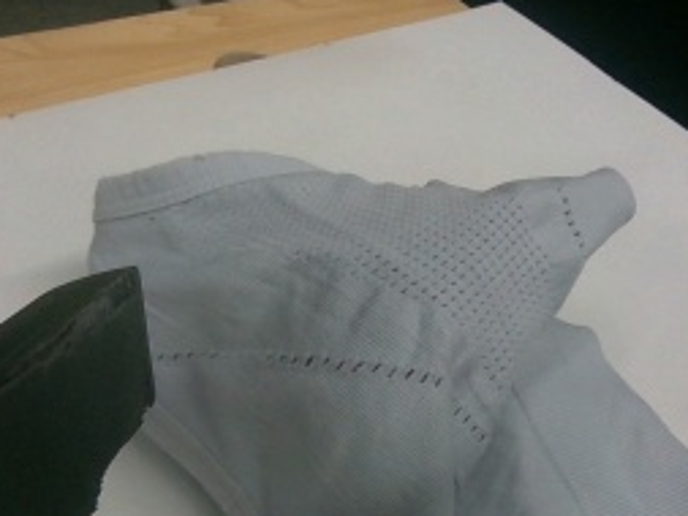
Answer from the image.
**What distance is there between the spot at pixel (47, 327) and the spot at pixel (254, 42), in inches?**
15.4

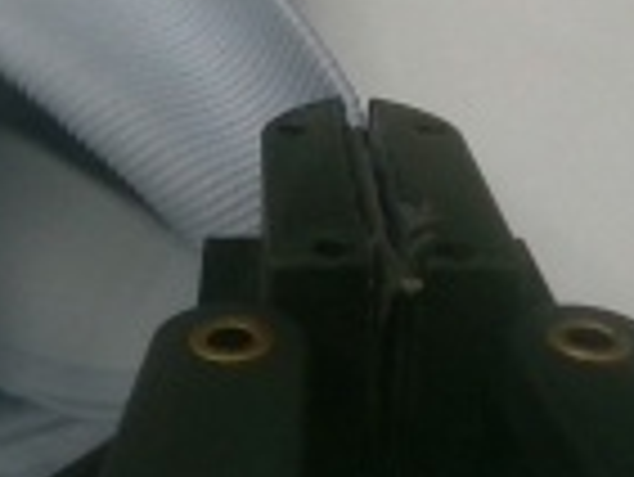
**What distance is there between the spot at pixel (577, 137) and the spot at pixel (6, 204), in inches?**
4.8

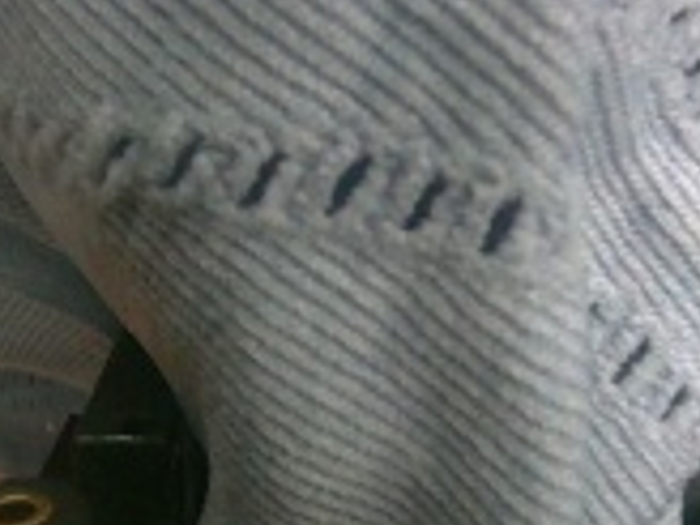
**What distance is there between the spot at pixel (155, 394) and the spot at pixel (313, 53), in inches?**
1.3

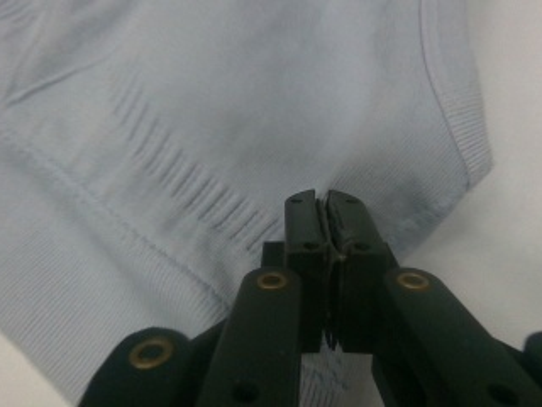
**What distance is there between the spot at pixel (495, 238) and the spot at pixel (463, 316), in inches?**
3.0

